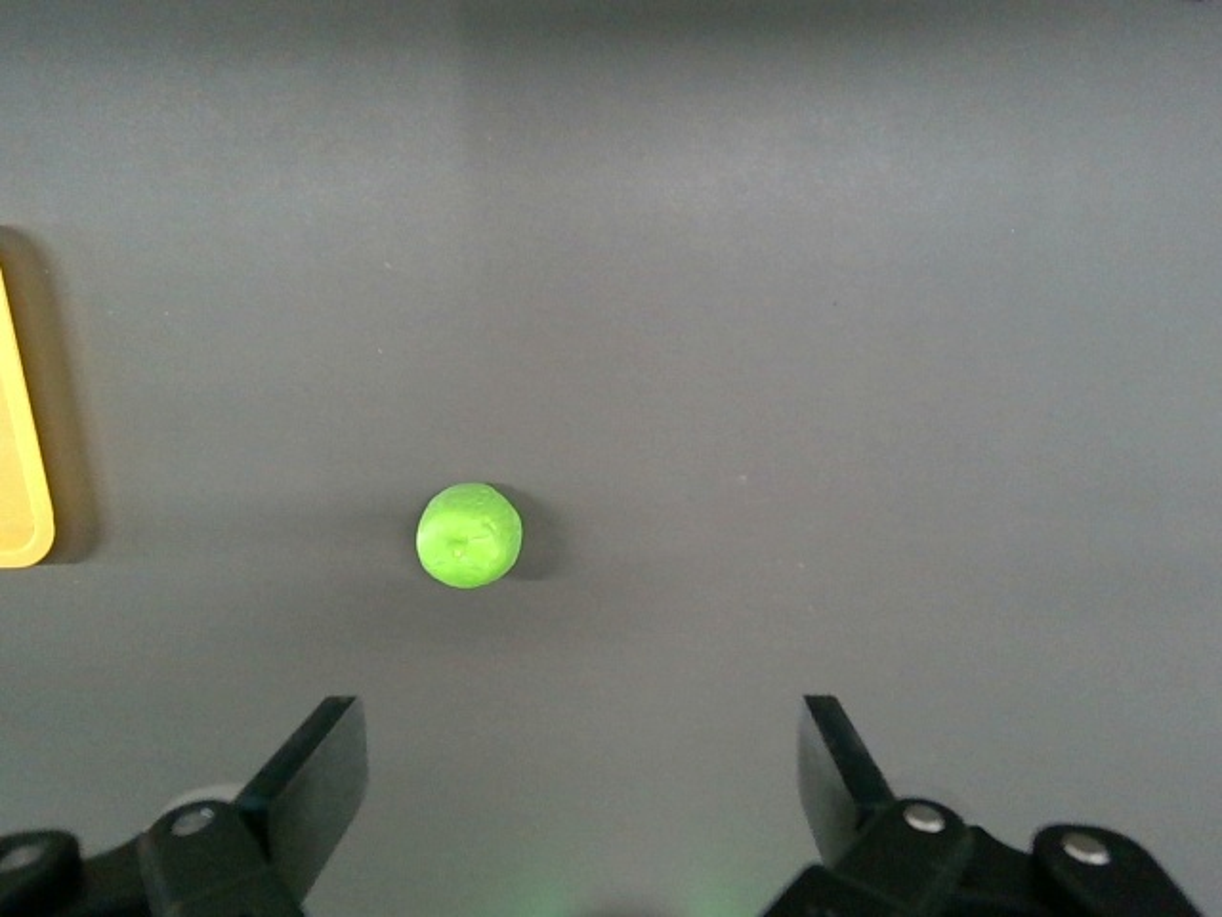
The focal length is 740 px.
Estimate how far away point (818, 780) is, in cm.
13.4
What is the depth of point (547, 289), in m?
0.55
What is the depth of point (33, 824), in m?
0.66
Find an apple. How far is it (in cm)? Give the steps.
Position in the image: (468, 535)
Edge pixels: (415, 535), (524, 535)
Size in the image = 524 - 415 = 109 px
Physical size: about 8.1 cm
Depth = focal length * physical size / size in the image = 740 * 8.1 / 109 = 55.0 cm
